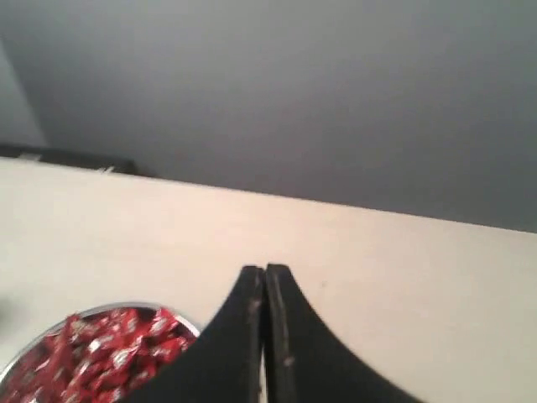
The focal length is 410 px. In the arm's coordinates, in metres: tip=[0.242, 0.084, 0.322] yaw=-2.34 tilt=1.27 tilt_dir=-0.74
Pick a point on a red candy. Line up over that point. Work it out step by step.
Red candy: pixel (101, 356)
Spot straight below the gripper: below the picture
Gap right in the picture: about -0.196 m
Gap up in the picture: about 0.165 m
Picture right, in the arm's axes = (cos(yaw), sin(yaw)) = (cos(-2.34), sin(-2.34)) = (-0.696, -0.718)
Picture up, in the arm's axes = (-sin(yaw), cos(yaw)) = (0.718, -0.696)
Move = gap right * picture right + gap up * picture up = -0.196 * (-0.696, -0.718) + 0.165 * (0.718, -0.696) = (0.255, 0.026) m
Target = tip + move = (0.242, 0.084) + (0.255, 0.026) = (0.497, 0.110) m
Distance to move = sqrt(0.255^2 + 0.026^2) = 0.256 m
Lined up before moving (within 0.02 m)? 0.256 >= 0.02, so no
